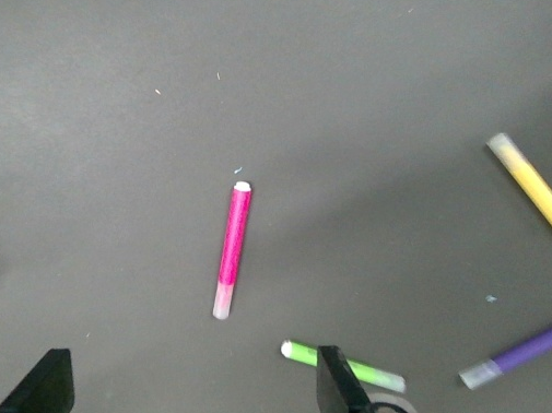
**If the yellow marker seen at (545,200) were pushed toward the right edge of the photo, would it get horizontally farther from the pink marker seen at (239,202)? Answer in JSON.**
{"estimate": "yes"}

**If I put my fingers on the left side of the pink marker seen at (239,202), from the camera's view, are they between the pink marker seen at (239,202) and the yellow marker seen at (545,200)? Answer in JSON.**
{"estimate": "no"}

